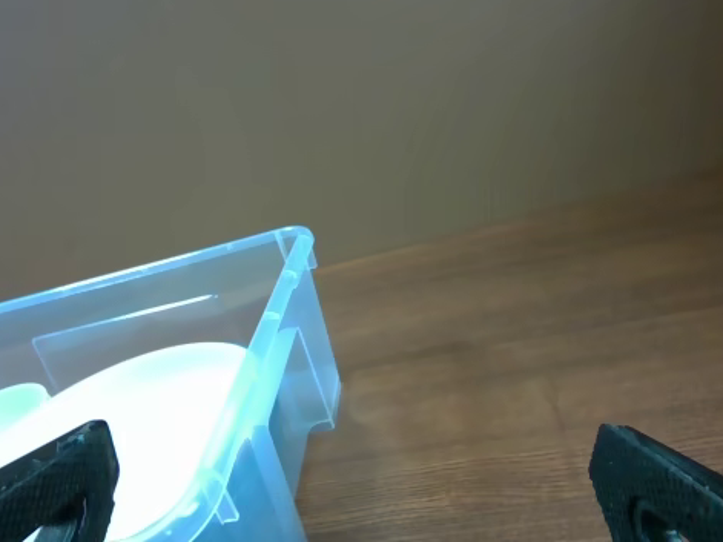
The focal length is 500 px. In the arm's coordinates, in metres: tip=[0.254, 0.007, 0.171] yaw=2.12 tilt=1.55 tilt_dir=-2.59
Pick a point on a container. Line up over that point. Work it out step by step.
Container: pixel (175, 349)
Spot straight below the gripper: below the image
Gap right in the image ≈ -0.194 m
Gap up in the image ≈ 0.258 m
Image right, in the arm's axes = (cos(yaw), sin(yaw)) = (cos(2.12), sin(2.12)) = (-0.522, 0.853)
Image up, in the arm's axes = (-sin(yaw), cos(yaw)) = (-0.853, -0.522)
Move = gap right * image right + gap up * image up = -0.194 * (-0.522, 0.853) + 0.258 * (-0.853, -0.522) = (-0.119, -0.300) m
Target = tip + move = (0.254, 0.007) + (-0.119, -0.300) = (0.135, -0.293) m
Distance to move = sqrt((-0.119)^2 + (-0.300)^2) = 0.323 m
Lined up before the move (within 0.02 m)? 0.323 >= 0.02, so no
